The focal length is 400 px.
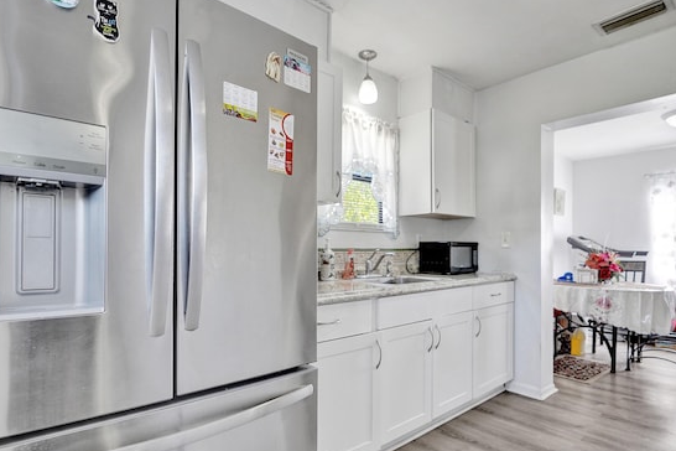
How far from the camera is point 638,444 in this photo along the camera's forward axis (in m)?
2.21

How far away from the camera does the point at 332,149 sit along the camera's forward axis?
2174 millimetres

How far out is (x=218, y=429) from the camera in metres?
0.97

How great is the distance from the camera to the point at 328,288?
6.78ft

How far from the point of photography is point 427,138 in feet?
9.85

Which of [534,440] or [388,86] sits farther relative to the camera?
[388,86]

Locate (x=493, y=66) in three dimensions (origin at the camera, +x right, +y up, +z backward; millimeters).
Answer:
(1156, 1179, -2976)

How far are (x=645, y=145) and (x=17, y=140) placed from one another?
251 inches

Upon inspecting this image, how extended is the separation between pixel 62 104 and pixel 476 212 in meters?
3.08

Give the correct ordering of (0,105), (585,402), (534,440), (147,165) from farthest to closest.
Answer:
(585,402) > (534,440) > (147,165) > (0,105)

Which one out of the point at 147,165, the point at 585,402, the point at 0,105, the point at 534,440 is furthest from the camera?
the point at 585,402

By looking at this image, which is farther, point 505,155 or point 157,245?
point 505,155

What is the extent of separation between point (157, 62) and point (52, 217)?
0.42 m

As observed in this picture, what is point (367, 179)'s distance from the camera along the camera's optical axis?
2.97 meters

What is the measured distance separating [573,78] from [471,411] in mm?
2454

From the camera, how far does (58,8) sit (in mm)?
836

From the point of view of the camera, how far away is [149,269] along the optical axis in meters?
0.92

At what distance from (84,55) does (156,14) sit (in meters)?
0.20

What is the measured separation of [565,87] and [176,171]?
2.93 m

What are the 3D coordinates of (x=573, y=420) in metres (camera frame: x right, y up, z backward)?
(1.53, -1.26, -2.51)

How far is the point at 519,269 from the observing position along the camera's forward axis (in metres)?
3.05

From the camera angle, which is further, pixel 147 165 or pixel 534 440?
pixel 534 440

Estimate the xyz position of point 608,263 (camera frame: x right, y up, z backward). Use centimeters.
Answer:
(248, -35, -359)
